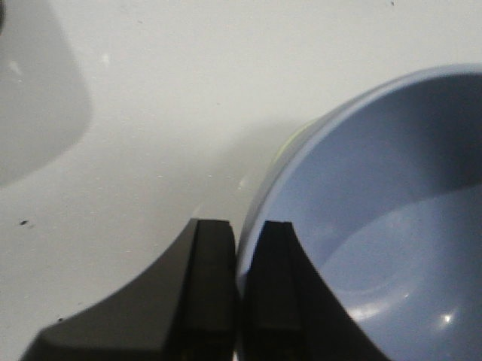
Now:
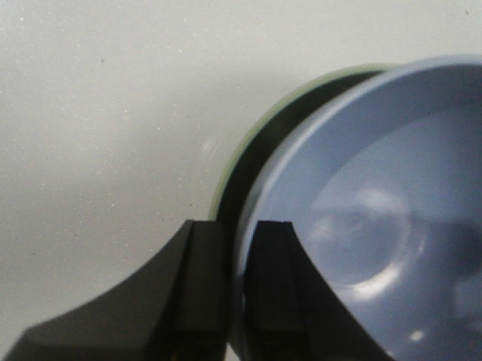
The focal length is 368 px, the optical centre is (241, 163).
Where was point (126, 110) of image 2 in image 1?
[224, 132]
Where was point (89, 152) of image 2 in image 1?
[201, 151]
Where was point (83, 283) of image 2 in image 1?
[182, 226]
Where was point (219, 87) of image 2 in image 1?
[275, 128]
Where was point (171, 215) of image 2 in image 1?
[238, 195]
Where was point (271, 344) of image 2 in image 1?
on the gripper
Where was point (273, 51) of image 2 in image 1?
[306, 114]
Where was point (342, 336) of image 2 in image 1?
on the gripper
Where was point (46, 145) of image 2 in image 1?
[179, 143]
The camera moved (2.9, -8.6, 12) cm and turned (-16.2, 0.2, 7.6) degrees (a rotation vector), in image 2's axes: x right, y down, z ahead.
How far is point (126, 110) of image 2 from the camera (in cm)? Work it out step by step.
Match in image 1: (224, 132)
Lens distortion: small
Corrected for the turn = (224, 132) rotated by (16.2, -0.2, -7.6) degrees = (210, 25)
Disparity in y = 25 − 110 = -85 px
Pixels from centre = 25 − 163 = -138 px
Depth = (focal length × move down − pixels from centre × move ahead) ÷ disparity = (368 × (-8.6) − (-138) × 12) ÷ (-85) = (-3164.8 − (-1656)) ÷ (-85) = -1508.8 ÷ (-85) = 17.8 cm
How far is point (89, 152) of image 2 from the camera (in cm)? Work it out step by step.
Match in image 1: (201, 151)
Lens distortion: small
Corrected for the turn = (201, 151) rotated by (16.2, -0.2, -7.6) degrees = (189, 49)
Disparity in y = 49 − 152 = -103 px
Pixels from centre = 49 − 163 = -114 px
Depth = (focal length × move down − pixels from centre × move ahead) ÷ disparity = (368 × (-8.6) − (-114) × 12) ÷ (-103) = (-3164.8 − (-1368)) ÷ (-103) = -1796.8 ÷ (-103) = 17.4 cm
